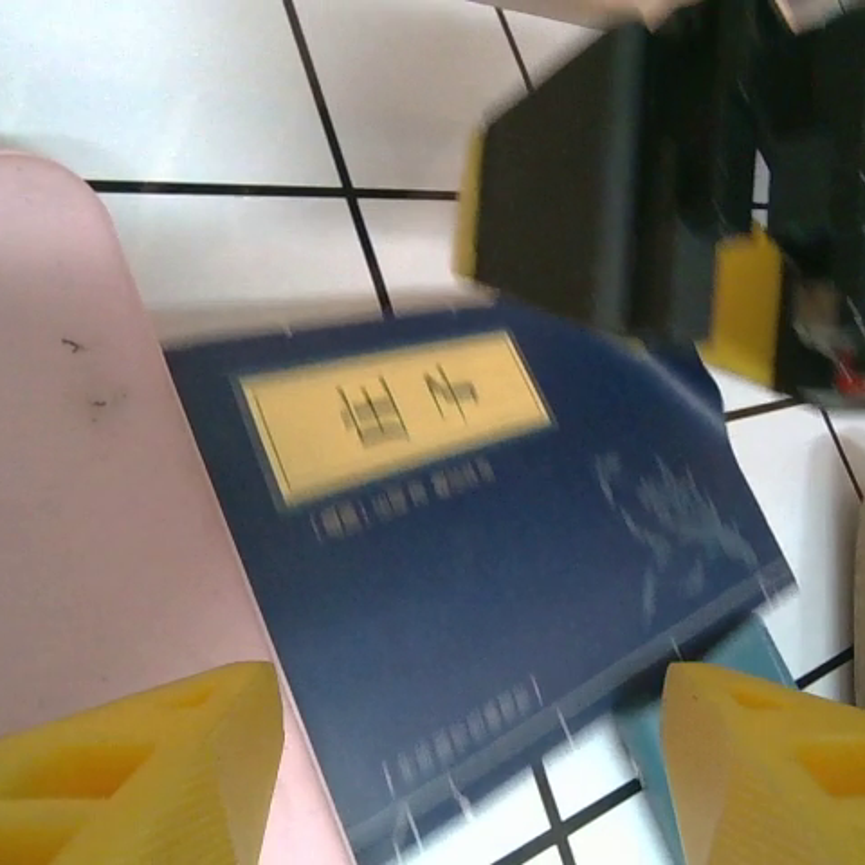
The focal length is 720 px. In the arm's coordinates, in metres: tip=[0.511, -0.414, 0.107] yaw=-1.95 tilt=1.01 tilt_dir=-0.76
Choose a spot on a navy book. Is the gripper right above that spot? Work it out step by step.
Navy book: at (483, 541)
Going straight down, the gripper lands at: (289, 727)
Offset right in the image ≈ 0.049 m
Offset up in the image ≈ 0.048 m
Image right, in the arm's axes = (cos(yaw), sin(yaw)) = (cos(-1.95), sin(-1.95)) = (-0.370, -0.929)
Image up, in the arm's axes = (-sin(yaw), cos(yaw)) = (0.929, -0.370)
Move = offset right × image right + offset up × image up = 0.049 × (-0.370, -0.929) + 0.048 × (0.929, -0.370) = (0.026, -0.063) m
Goal = tip + move = (0.511, -0.414) + (0.026, -0.063) = (0.537, -0.477) m
Length of the move = √(0.026² + (-0.063)²) = 0.068 m
Lined up (within 0.02 m)? 0.068 ≥ 0.02, so no
